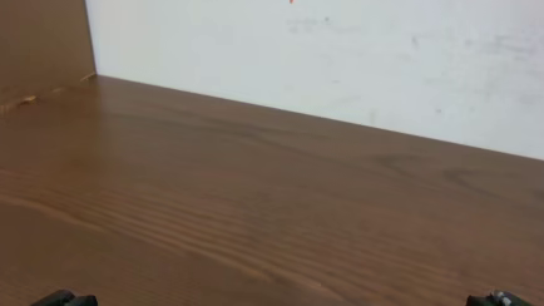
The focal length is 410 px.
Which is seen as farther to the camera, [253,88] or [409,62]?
[253,88]

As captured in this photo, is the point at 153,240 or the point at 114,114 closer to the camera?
the point at 153,240

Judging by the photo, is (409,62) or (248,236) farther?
(409,62)

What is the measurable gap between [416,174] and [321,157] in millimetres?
121

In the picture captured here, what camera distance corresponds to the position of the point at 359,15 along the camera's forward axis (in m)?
0.562

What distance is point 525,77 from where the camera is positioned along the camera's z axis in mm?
524

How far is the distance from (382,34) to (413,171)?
194mm

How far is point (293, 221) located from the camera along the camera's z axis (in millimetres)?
406

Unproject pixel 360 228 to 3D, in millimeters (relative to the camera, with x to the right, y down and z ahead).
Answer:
(88, 76, 402)

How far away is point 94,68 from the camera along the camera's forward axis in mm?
741

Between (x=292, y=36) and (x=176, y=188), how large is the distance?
0.296 metres

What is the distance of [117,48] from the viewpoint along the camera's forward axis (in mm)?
713

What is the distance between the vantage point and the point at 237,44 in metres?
0.638

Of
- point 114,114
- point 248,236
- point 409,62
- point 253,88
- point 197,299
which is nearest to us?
point 197,299

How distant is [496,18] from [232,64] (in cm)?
37.6

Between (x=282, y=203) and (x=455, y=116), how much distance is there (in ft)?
1.007

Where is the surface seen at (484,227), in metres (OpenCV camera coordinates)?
(0.221, 0.078, 0.413)

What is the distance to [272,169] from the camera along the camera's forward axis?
1.611ft

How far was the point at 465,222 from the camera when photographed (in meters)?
0.420

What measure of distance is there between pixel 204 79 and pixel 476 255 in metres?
0.484

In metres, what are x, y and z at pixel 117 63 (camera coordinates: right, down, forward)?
(-0.270, -0.156, 0.726)

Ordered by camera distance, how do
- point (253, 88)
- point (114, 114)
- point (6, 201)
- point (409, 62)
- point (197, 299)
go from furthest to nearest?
1. point (253, 88)
2. point (114, 114)
3. point (409, 62)
4. point (6, 201)
5. point (197, 299)

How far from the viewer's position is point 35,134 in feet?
1.748
